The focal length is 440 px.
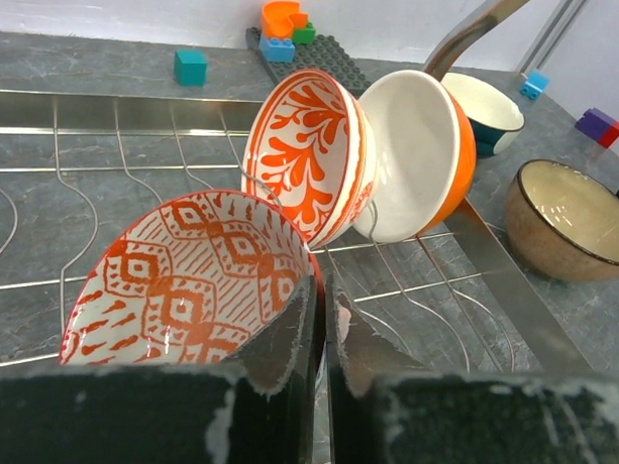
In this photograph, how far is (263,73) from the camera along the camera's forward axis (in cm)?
50.8

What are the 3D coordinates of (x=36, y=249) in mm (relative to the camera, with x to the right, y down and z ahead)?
(-174, 11, 283)

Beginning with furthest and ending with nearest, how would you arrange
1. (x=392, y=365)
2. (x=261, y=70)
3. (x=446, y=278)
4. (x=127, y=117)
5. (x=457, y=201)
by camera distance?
(x=261, y=70) → (x=446, y=278) → (x=127, y=117) → (x=457, y=201) → (x=392, y=365)

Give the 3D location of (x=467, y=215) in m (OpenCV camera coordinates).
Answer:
(0.116, -0.012, 0.316)

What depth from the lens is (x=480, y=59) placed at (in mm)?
743

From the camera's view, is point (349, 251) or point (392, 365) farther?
point (349, 251)

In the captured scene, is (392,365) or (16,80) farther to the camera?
(16,80)

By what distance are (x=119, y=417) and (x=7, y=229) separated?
0.313 m

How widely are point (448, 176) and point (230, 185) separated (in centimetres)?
18.9

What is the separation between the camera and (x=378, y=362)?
77 millimetres

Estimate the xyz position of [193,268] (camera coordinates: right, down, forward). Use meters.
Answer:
(-0.049, 0.016, 0.188)

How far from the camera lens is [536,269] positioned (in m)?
0.408

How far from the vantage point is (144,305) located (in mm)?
187

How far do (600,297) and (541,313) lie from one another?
19.6cm

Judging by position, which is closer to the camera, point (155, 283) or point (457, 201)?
point (155, 283)

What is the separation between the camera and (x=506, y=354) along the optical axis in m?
0.330

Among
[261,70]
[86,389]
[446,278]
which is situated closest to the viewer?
[86,389]

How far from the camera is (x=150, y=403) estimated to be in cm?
3.2

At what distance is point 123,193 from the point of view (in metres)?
0.334

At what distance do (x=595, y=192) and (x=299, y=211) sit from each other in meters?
0.315

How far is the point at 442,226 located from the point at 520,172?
8.5 centimetres

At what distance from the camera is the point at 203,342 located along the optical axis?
0.187m

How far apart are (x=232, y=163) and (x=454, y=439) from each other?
0.373 meters
